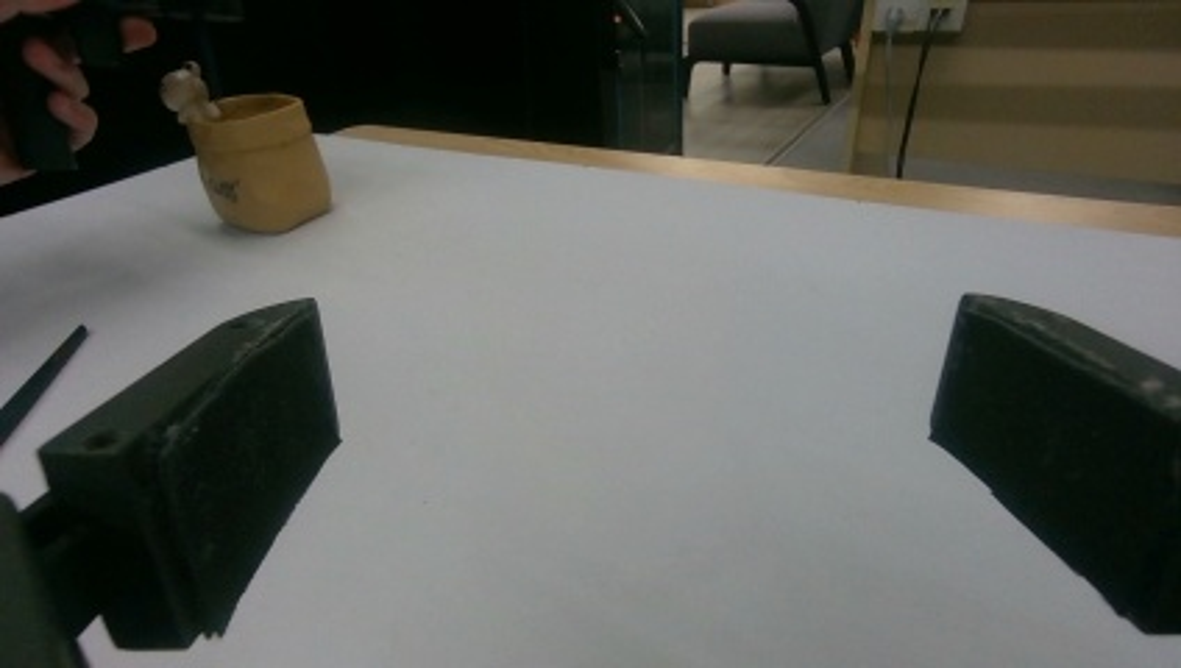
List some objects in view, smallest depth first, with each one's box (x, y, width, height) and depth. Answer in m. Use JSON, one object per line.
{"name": "beige plush toy", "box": [159, 61, 61, 64], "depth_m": 0.379}
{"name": "tan fabric pouch", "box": [187, 95, 144, 139], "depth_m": 0.387}
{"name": "gray chair", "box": [682, 0, 181, 103], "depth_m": 3.022}

